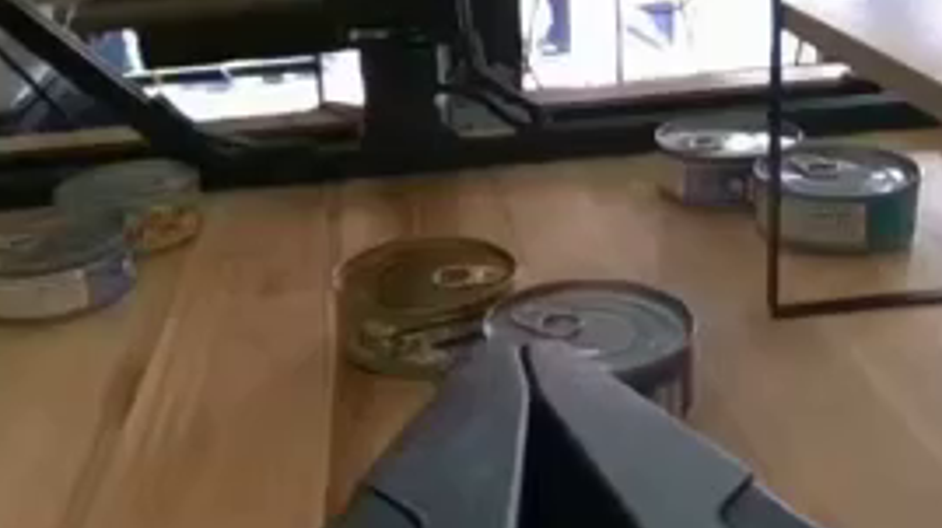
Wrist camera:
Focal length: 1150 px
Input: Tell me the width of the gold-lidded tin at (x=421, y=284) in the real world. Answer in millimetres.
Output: I'd put it at 69 millimetres.
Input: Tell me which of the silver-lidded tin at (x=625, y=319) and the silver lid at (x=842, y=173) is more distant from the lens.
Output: That's the silver lid.
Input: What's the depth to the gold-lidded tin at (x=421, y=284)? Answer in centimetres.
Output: Approximately 51.8 centimetres.
